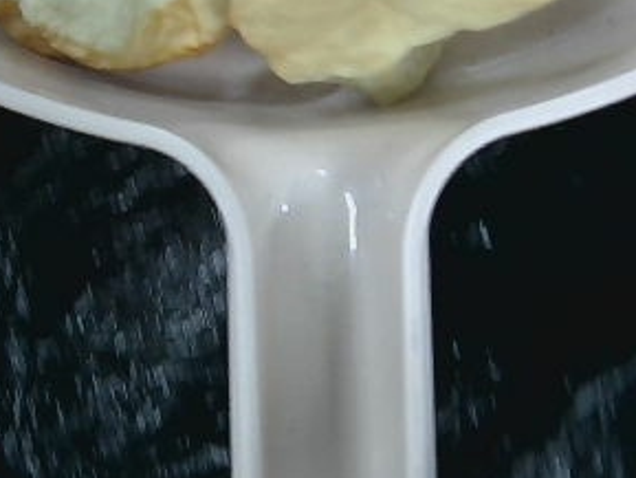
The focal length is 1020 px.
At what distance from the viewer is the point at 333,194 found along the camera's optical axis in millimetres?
151

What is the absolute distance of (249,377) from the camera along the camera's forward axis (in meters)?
0.14

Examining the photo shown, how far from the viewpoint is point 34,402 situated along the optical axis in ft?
1.00

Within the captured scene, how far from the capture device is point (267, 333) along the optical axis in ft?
0.48

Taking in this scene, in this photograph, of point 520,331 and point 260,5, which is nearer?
point 260,5

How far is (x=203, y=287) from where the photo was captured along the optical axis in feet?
1.03

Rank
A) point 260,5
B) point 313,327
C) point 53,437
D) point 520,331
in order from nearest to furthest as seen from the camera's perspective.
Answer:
point 313,327 < point 260,5 < point 53,437 < point 520,331

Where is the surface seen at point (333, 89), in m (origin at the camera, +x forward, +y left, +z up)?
(0.208, -0.003, 0.030)

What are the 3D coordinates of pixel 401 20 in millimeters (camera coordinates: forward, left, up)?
(195, -16, 41)

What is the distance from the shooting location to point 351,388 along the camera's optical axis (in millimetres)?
147

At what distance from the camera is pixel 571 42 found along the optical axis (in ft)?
0.64

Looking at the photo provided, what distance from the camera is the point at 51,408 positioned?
30.5 cm

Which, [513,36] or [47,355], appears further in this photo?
[47,355]

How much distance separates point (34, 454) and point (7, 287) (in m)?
0.05

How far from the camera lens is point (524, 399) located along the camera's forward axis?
0.32 metres

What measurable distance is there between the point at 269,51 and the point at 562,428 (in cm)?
17.5

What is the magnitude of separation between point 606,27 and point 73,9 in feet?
0.33

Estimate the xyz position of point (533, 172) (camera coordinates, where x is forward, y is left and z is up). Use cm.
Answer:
(33.2, -6.9, 2.1)

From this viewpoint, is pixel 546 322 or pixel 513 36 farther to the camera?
pixel 546 322

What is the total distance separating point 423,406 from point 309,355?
0.02m

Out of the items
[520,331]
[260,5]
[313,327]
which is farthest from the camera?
[520,331]

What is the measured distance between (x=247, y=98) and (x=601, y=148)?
0.536ft

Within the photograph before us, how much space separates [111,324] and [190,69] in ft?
0.41
